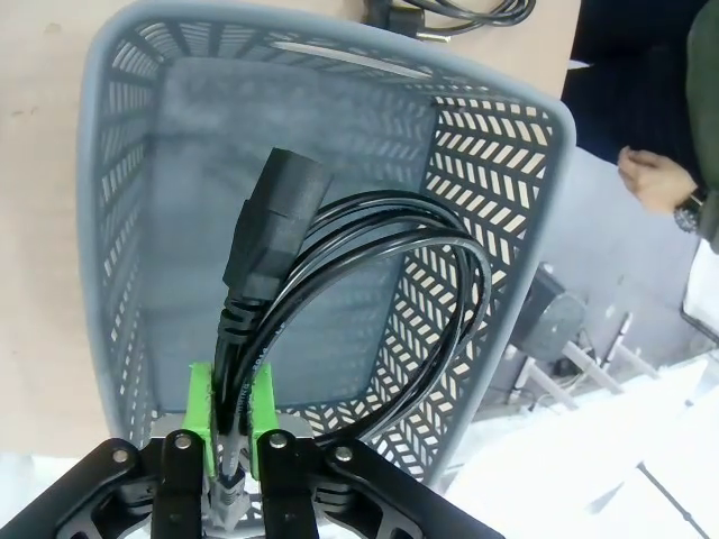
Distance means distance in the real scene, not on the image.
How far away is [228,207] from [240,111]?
2.61 inches

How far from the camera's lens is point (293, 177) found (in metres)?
0.104

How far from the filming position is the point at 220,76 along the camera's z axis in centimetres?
23.4

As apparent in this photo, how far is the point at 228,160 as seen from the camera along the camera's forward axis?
0.848 feet

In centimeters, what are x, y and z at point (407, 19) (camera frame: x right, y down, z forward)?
(3.5, -16.8, 22.3)

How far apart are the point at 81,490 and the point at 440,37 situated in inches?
11.74

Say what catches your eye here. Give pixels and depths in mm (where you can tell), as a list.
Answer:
- chunky plug (275,219): 105 mm
- held cable (360,255)

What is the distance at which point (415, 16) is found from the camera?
223 mm

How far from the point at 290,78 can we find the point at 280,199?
0.178m

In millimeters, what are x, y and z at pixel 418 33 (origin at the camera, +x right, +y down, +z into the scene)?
(43, -162, 230)

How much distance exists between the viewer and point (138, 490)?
0.275ft

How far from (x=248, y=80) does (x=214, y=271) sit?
0.452 feet

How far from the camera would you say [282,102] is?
24.8cm

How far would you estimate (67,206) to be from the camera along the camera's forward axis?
0.258 metres

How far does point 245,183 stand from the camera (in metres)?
0.266
